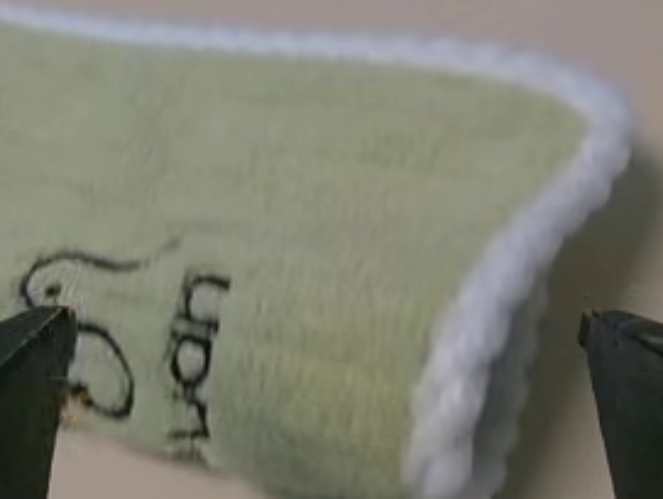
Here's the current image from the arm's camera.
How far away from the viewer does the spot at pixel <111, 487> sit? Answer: 0.194 m
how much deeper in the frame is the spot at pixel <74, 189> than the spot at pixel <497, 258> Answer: 0.069 m
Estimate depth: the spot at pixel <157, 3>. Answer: 0.311 m
